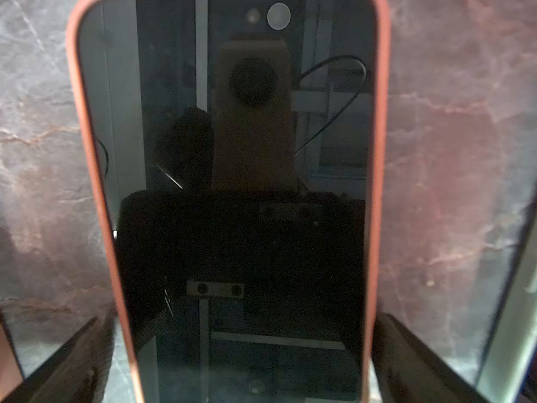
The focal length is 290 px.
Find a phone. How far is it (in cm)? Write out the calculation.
Position in the image: (191, 127)
Endpoints: (94, 196), (381, 193)
Size in pixels = sqrt((381 - 94)^2 + (196 - 193)^2) = 287 px
Actual size ≈ 7.6 cm
Depth = focal length * actual size / size in pixels = 290 * 7.6 / 287 = 7.7 cm
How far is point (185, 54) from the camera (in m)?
0.07
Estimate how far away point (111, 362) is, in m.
0.10
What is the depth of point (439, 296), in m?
0.09
